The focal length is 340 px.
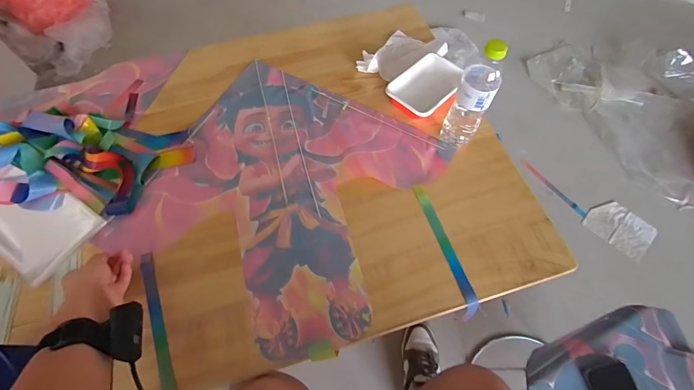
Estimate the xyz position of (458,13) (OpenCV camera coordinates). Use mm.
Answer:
(529, -866, 1610)

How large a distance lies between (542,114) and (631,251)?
616 millimetres

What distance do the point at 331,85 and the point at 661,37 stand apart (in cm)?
149.2

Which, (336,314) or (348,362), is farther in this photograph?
(348,362)

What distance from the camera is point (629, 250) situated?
1.069 m

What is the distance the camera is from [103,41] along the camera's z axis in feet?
5.272

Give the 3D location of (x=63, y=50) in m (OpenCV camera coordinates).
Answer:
(-1.283, -0.653, 1.528)

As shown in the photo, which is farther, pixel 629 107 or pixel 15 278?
pixel 629 107

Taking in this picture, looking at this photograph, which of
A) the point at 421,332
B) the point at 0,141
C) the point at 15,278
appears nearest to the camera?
the point at 15,278

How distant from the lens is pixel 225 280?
582mm

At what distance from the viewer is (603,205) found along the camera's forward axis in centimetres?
113.5

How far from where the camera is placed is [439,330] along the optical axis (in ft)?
3.359

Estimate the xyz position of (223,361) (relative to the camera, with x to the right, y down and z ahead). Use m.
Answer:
(-0.190, 0.257, 0.522)

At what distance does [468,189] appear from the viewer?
2.146ft

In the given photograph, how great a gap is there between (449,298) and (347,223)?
215mm

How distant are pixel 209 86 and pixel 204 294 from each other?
1.566ft

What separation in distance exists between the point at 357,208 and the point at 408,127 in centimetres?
22.2

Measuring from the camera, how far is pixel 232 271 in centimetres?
59.1

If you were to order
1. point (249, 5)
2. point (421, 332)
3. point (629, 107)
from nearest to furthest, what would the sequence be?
1. point (421, 332)
2. point (629, 107)
3. point (249, 5)

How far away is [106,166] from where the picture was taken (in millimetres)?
667

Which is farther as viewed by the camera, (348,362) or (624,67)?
(624,67)

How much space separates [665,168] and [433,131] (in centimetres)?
98.1

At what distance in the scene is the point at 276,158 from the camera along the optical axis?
694 millimetres
